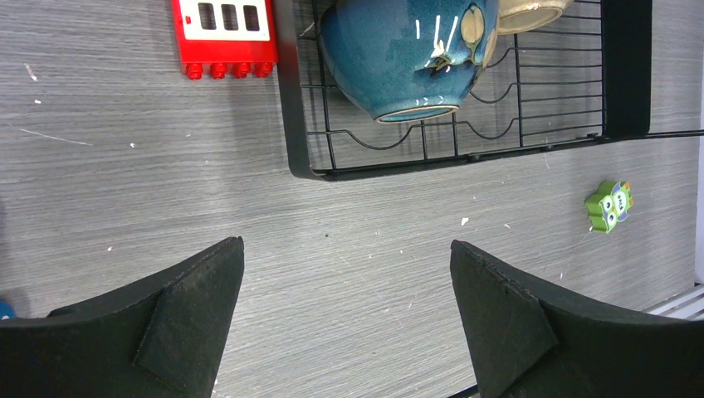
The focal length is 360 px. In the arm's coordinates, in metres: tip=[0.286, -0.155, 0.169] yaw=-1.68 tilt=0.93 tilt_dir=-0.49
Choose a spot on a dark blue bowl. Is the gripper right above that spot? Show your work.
Dark blue bowl: pixel (398, 50)
Going straight down, the gripper lands at: (262, 218)
Error right in the image ≈ 0.051 m
Error up in the image ≈ 0.102 m
Image right, in the arm's axes = (cos(yaw), sin(yaw)) = (cos(-1.68), sin(-1.68)) = (-0.109, -0.994)
Image up, in the arm's axes = (-sin(yaw), cos(yaw)) = (0.994, -0.109)
Move = error right × image right + error up × image up = 0.051 × (-0.109, -0.994) + 0.102 × (0.994, -0.109) = (0.096, -0.062) m
Goal = tip + move = (0.286, -0.155) + (0.096, -0.062) = (0.382, -0.217) m
Distance to move = √(0.096² + (-0.062)²) = 0.114 m
Lined up (within 0.02 m)? 0.114 ≥ 0.02, so no
